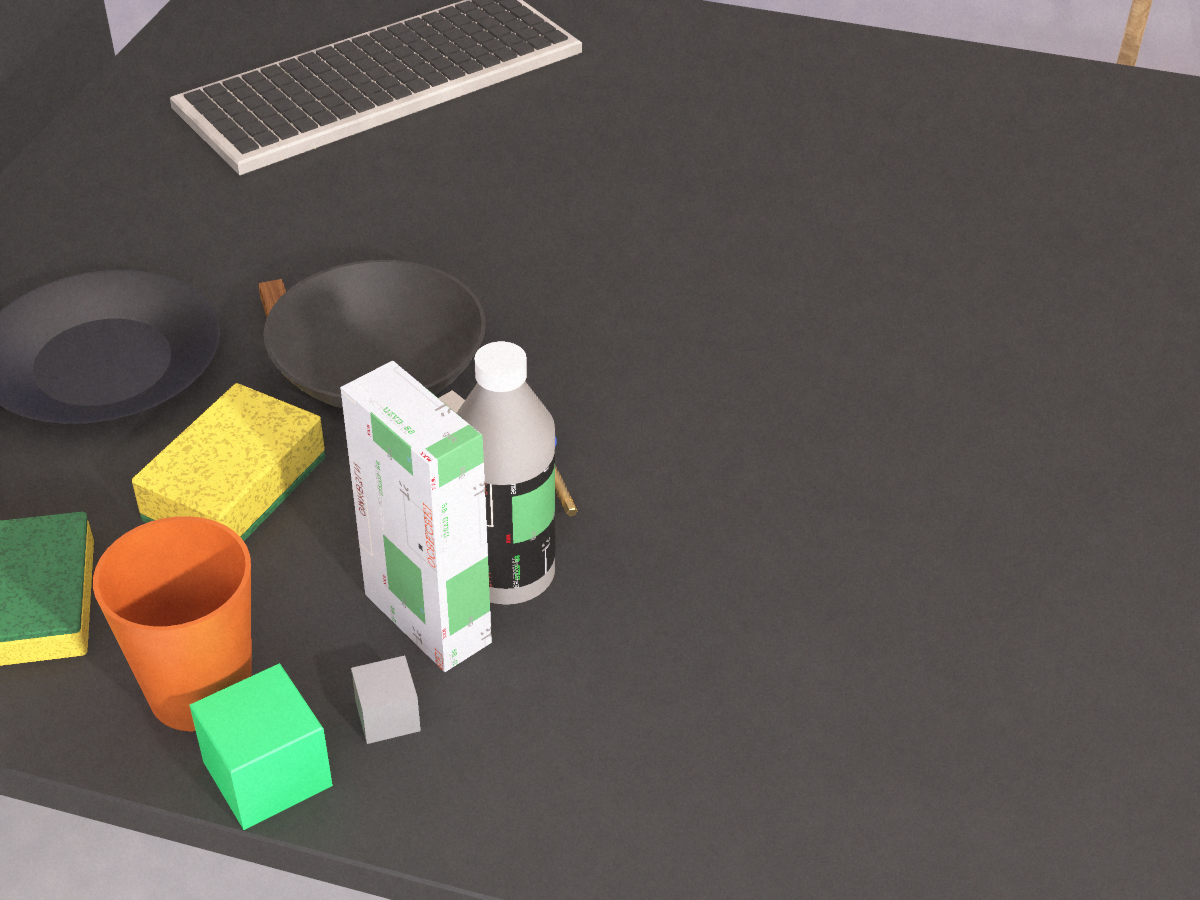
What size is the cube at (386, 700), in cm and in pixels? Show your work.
Real span ≈ 4.5 cm
Edges: (377, 662), (395, 736)
Span in the image = sqrt((395 - 377)^2 + (736 - 662)^2) = 76 px
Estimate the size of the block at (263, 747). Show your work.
Real span ≈ 7.6 cm
Edges: (233, 685), (292, 804)
Span in the image = sqrt((292 - 233)^2 + (804 - 685)^2) = 133 px
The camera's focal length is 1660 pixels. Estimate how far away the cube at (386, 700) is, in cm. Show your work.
Depth = focal length * real span / span in the image = 1660 * 4.5 / 76 = 98.3 cm
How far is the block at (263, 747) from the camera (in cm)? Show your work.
Depth = focal length * real span / span in the image = 1660 * 7.6 / 133 = 94.9 cm
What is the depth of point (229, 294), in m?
1.295
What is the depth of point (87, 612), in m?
1.046
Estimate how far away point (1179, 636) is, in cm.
105.7
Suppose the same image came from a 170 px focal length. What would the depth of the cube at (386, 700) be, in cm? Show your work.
Depth = focal length * real span / span in the image = 170 * 4.5 / 76 = 10.1 cm
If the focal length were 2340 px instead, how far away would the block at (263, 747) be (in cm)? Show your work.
Depth = focal length * real span / span in the image = 2340 * 7.6 / 133 = 133.7 cm
